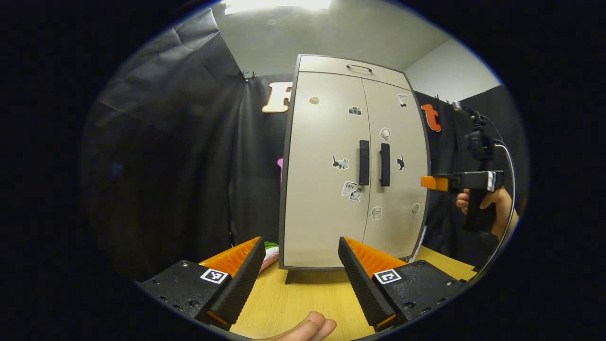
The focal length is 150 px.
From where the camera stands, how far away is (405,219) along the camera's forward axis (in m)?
0.400

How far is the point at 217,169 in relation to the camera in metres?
0.742

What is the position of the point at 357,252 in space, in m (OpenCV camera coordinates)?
(0.046, 0.077, 0.107)

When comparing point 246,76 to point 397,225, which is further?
point 246,76

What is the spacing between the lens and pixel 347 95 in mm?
448

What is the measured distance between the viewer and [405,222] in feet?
1.310

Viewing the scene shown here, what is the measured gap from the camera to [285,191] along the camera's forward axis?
433 mm

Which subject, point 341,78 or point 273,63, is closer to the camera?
point 341,78

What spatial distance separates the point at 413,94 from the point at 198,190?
1080 mm

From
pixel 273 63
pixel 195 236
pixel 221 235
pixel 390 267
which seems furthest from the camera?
pixel 273 63

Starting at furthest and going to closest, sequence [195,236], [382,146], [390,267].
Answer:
[195,236], [382,146], [390,267]

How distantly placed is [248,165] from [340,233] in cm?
69.1

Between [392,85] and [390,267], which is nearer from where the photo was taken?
[390,267]

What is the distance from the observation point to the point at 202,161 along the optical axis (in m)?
0.605

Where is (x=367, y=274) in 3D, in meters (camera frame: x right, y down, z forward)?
(0.042, 0.075, 0.070)

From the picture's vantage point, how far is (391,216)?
40.5 centimetres

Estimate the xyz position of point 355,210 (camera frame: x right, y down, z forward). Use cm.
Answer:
(15.7, 12.5, 42.1)

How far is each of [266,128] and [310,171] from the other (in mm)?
603

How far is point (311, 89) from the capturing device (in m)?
0.453

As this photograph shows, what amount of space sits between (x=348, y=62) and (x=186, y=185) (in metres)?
0.907

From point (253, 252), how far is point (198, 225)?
0.662 meters

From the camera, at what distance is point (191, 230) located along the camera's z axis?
0.501 meters

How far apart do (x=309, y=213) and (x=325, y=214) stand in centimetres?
4.4
